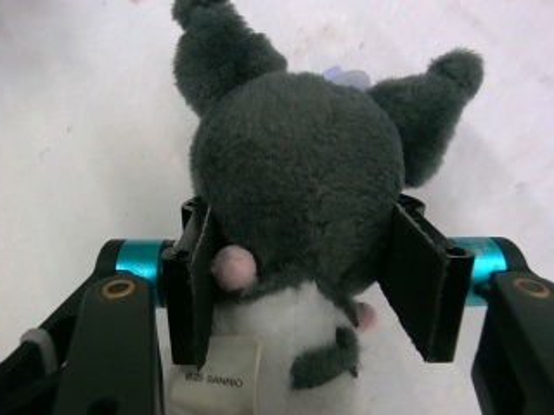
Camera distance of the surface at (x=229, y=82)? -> 0.10 m
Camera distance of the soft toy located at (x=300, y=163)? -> 0.08 m
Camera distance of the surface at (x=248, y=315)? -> 0.08 m
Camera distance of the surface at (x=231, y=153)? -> 0.09 m
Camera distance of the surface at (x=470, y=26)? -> 0.17 m
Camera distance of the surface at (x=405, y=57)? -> 0.17 m
